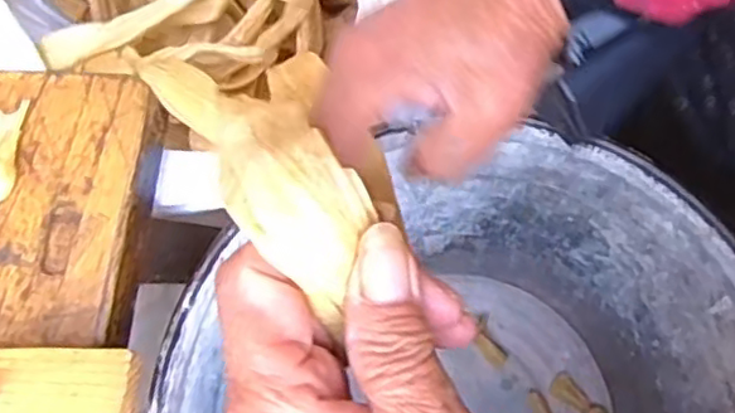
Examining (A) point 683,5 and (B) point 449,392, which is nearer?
(B) point 449,392

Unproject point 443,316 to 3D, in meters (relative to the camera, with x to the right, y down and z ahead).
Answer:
(0.021, 0.031, 0.209)

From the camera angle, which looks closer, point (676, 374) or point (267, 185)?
point (267, 185)

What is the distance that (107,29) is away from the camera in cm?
50.9

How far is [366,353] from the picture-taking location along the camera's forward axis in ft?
0.610

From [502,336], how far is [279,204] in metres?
0.530

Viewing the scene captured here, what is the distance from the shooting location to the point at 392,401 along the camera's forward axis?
180 millimetres

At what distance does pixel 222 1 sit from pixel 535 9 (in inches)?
12.25

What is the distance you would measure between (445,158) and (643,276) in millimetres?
239

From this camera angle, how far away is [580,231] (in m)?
0.477

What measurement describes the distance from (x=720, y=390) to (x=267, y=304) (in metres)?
0.330

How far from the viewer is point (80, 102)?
36.1cm

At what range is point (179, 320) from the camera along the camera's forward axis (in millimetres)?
355

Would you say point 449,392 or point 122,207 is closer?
point 449,392

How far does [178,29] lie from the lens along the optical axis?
53.1cm

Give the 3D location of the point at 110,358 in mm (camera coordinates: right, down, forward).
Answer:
(-102, 60, 306)

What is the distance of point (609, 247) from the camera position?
465mm

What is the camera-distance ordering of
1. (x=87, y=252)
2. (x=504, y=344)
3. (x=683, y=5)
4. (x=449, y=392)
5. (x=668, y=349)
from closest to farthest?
(x=449, y=392) < (x=683, y=5) < (x=87, y=252) < (x=668, y=349) < (x=504, y=344)

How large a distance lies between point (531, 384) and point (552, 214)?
0.816 ft

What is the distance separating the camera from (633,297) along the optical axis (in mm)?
495

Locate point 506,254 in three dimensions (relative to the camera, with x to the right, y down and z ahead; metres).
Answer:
(0.110, 0.038, 0.594)

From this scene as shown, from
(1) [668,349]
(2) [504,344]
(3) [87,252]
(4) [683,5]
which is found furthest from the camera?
(2) [504,344]

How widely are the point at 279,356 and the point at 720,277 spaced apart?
10.61 inches
